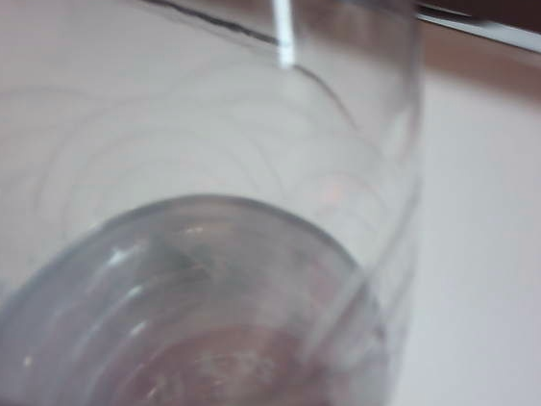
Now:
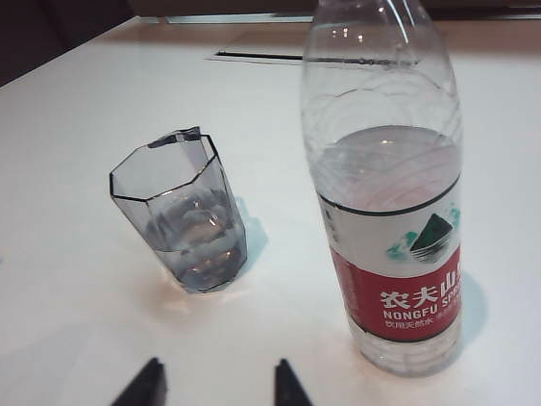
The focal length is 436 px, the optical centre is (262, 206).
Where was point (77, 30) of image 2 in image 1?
out of view
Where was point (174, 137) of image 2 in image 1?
out of view
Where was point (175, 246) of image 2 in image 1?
out of view
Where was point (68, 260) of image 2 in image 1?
out of view
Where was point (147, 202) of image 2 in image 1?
out of view
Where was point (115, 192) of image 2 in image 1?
out of view
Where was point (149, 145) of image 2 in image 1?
out of view
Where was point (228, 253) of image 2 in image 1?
out of view
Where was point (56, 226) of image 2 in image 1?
out of view
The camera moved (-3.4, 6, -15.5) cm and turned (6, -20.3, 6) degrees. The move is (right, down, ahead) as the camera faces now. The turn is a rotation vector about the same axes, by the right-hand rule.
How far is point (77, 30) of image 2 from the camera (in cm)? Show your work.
Same point in image 1: out of view, so can't triangulate
Depth ≈ 239.4 cm
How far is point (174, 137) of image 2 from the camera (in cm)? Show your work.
Same point in image 1: out of view, so can't triangulate
Depth ≈ 33.0 cm
